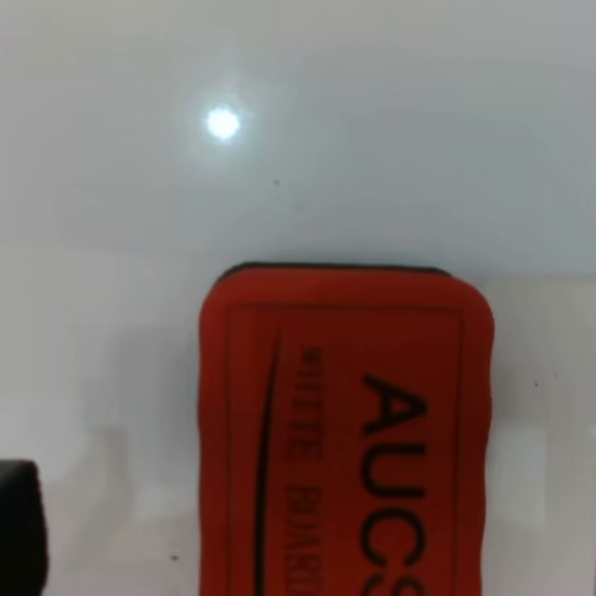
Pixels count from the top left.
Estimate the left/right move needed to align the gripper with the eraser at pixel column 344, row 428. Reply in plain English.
0.6cm to the right to line up with the eraser at pixel column 344, row 428.
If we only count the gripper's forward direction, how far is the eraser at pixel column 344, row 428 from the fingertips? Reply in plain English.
Around 3.5cm forward.
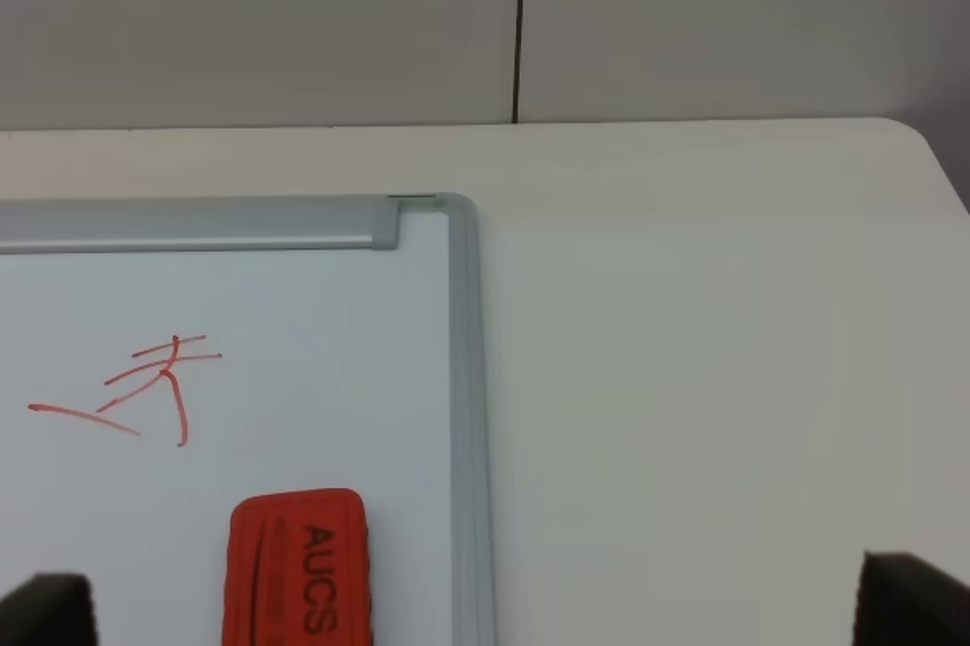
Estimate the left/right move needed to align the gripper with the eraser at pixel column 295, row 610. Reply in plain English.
5.4cm to the left to line up with the eraser at pixel column 295, row 610.
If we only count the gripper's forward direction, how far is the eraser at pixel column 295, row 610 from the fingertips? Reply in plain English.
Around 21.8cm forward.
